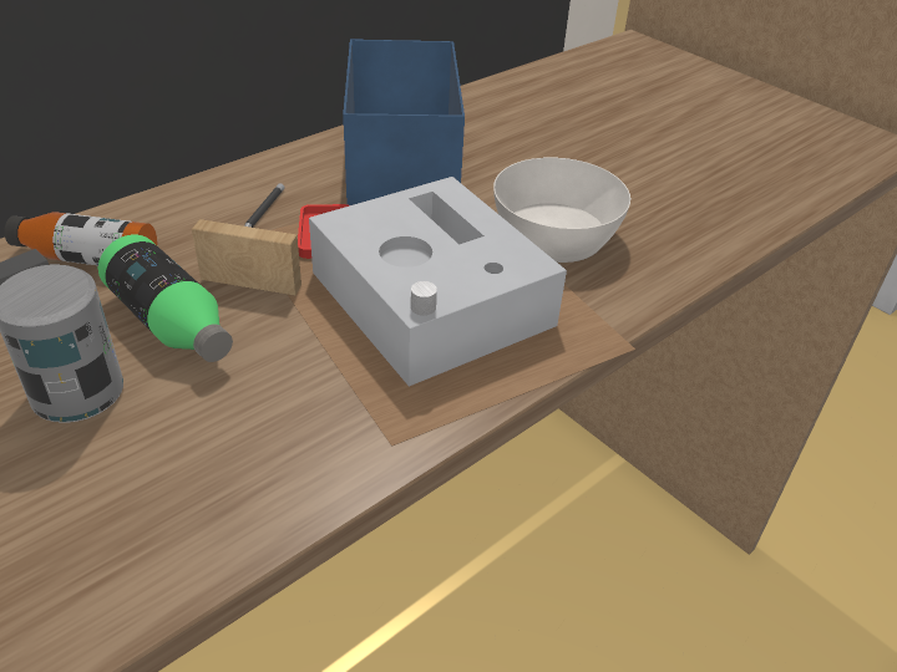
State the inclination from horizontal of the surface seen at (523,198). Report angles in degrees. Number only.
64
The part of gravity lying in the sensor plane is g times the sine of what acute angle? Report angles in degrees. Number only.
49
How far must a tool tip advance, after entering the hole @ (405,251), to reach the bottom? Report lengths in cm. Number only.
1.1
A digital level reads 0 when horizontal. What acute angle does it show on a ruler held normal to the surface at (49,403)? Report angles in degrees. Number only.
0
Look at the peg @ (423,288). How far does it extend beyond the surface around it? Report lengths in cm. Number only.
2.0
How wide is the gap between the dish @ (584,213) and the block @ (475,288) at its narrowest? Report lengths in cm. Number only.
2.4
